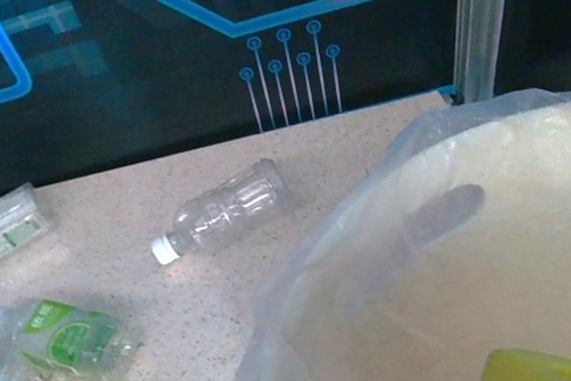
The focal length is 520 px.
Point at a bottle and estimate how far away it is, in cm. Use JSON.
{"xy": [215, 218], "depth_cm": 54.7}
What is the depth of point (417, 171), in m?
0.206
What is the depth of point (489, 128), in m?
0.206
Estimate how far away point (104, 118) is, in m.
0.692
